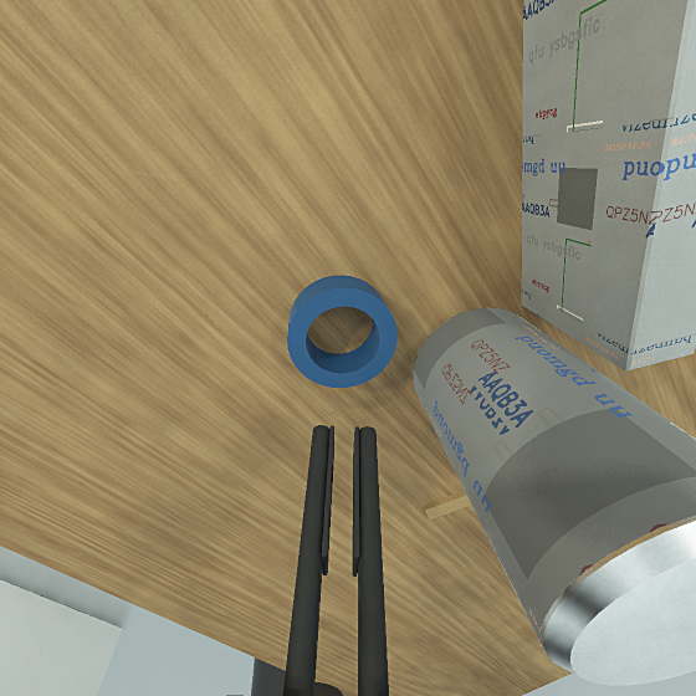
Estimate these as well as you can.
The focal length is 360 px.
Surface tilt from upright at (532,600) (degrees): 0
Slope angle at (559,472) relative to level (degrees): 90
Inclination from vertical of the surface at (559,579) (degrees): 0
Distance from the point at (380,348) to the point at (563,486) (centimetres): 8.7
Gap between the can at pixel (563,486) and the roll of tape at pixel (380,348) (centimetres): 1.8
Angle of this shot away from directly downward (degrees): 28
